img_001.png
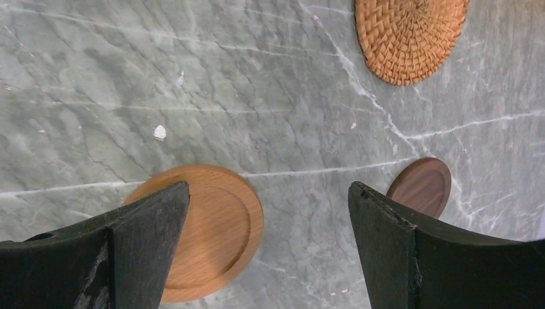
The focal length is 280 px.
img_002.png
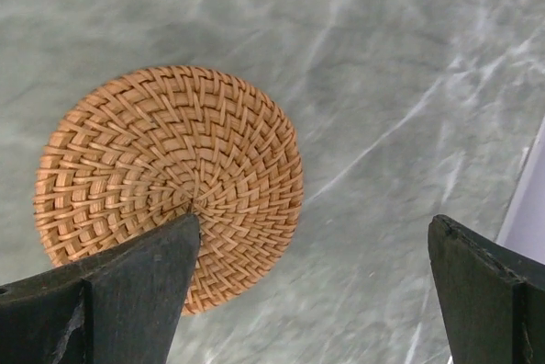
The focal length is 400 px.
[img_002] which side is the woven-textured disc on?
left

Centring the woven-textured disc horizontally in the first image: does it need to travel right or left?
left

